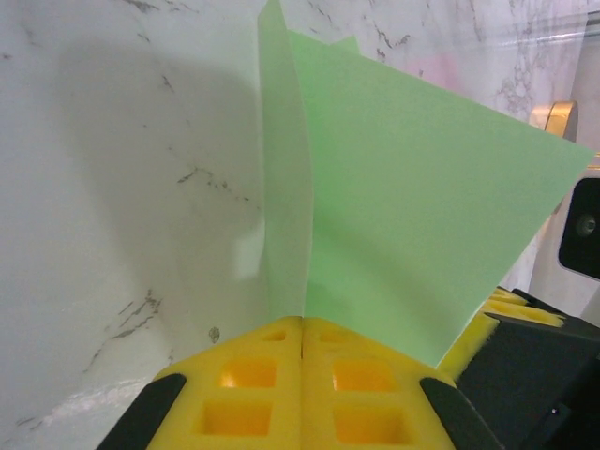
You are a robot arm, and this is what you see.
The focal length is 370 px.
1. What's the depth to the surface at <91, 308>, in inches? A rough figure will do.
3 inches or so.
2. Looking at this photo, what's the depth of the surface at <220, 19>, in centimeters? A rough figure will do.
9 centimeters from the camera.
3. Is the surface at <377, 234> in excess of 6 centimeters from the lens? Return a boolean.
true
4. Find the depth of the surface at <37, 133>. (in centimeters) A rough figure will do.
Somewhere near 7 centimeters.
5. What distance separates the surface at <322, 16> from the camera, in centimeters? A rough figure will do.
Its depth is about 12 centimeters.
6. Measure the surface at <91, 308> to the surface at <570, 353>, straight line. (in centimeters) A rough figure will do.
That's roughly 14 centimeters.
